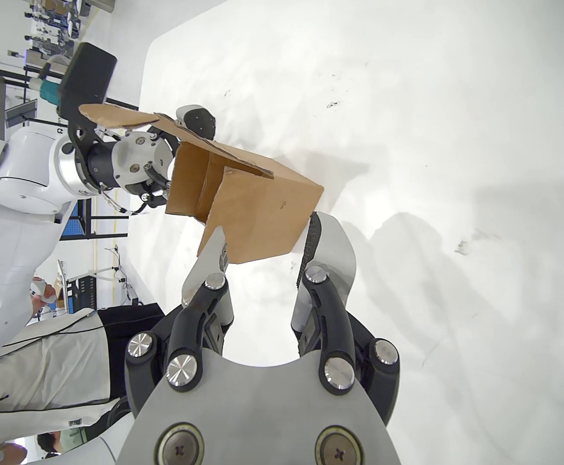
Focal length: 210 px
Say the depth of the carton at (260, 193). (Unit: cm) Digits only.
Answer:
15.0
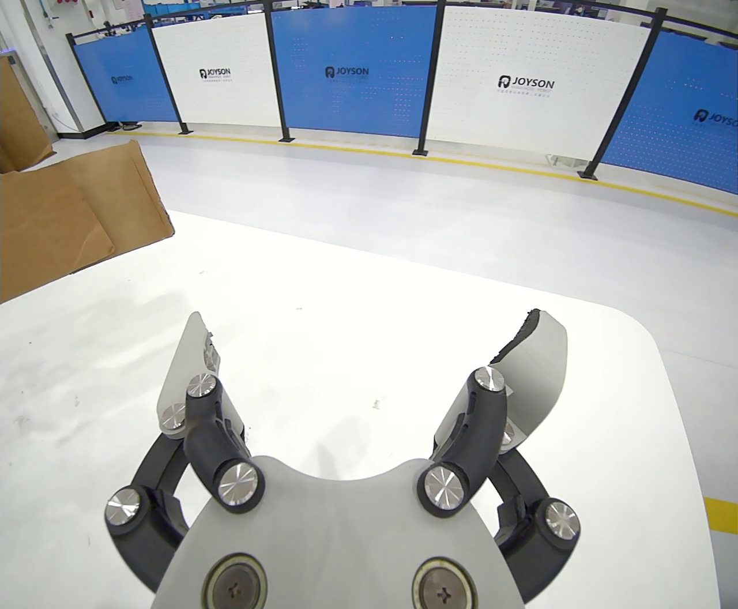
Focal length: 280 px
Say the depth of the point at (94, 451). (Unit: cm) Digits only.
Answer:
25.3
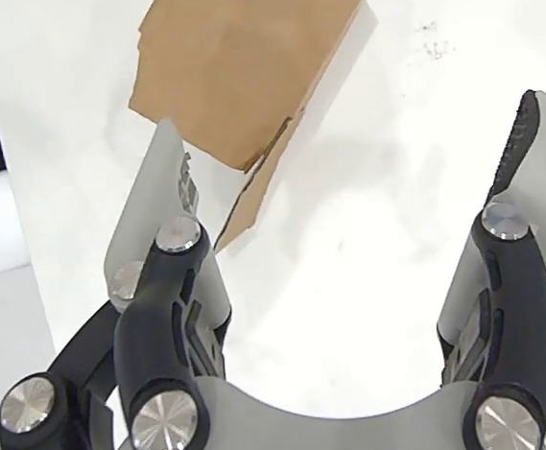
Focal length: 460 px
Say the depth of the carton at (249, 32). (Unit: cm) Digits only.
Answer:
19.9
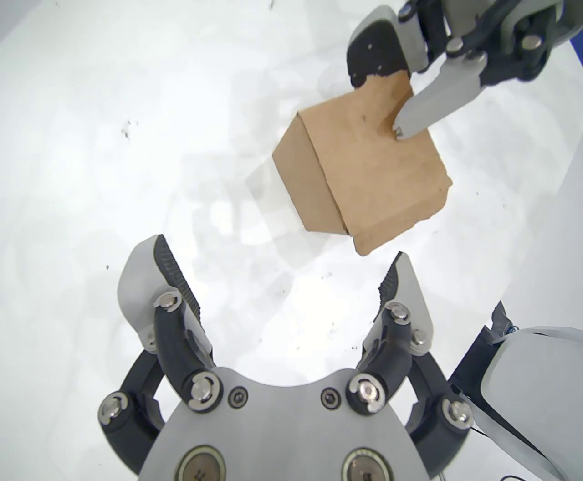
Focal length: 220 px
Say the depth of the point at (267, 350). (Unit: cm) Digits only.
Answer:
21.3
